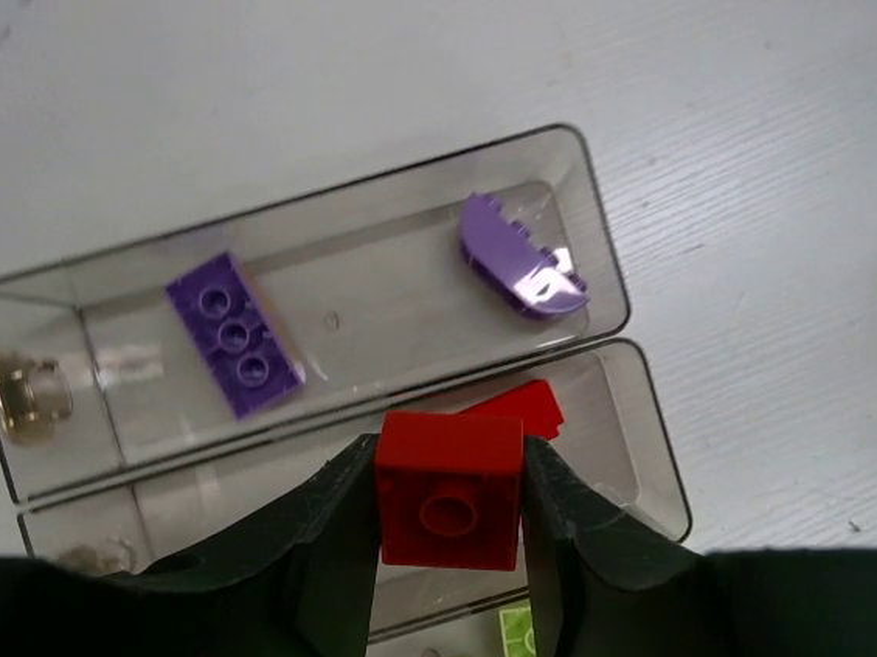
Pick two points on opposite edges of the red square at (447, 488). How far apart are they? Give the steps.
Real span ≈ 3.5 cm
Edge pixels: (444, 566), (451, 415)
Span in pixels = √((451 - 444)² + (566 - 415)²) = 151 px
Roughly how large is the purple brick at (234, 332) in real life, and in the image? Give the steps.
Real span ≈ 6.4 cm
Edge pixels: (196, 267), (274, 401)
Span in pixels = √((274 - 196)² + (401 - 267)²) = 155 px
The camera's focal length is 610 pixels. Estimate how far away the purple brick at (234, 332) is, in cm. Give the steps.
Distance from the camera = focal length × real span / span in pixels = 610 × 6.4 / 155 = 25.2 cm
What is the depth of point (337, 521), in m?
0.096
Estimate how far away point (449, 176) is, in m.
0.273
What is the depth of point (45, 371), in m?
0.242
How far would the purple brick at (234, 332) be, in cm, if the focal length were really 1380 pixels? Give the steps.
Distance from the camera = focal length × real span / span in pixels = 1380 × 6.4 / 155 = 57.0 cm
